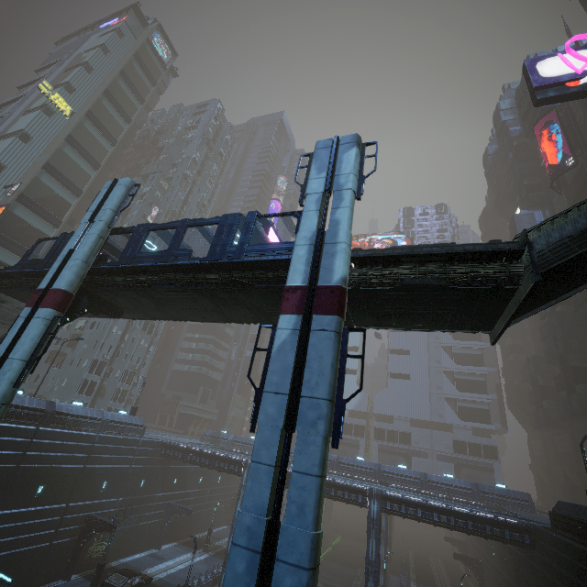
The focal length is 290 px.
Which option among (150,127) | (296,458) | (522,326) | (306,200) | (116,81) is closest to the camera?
(296,458)

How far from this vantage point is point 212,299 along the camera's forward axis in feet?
49.4

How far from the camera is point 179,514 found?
124 feet

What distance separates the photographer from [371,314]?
13.4 m

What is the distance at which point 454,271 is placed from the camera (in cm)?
1019

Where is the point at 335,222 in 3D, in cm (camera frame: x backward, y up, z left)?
(-1116, 270, -159)

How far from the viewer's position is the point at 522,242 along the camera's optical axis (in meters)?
9.59

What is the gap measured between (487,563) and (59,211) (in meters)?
75.0

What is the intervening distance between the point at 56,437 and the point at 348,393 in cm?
5883

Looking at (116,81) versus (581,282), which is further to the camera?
(116,81)

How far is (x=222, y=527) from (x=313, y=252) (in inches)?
2291

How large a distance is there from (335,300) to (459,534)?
74.7 meters

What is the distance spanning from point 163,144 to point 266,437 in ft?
251

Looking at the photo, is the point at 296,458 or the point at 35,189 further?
the point at 35,189

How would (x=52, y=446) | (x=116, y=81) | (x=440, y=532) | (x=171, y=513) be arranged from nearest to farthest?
(x=52, y=446) < (x=171, y=513) < (x=116, y=81) < (x=440, y=532)

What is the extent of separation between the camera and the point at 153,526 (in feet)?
120

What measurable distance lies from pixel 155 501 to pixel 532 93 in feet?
200

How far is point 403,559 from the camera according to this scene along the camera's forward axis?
51406 millimetres

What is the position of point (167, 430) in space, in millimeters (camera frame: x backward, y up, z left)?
(-63594, -29710, 27325)

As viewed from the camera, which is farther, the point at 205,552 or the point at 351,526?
the point at 351,526

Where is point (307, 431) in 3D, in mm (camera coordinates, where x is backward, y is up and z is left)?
(-7812, -3674, -378)

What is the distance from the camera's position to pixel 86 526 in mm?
28312

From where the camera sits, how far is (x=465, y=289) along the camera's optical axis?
33.9 ft
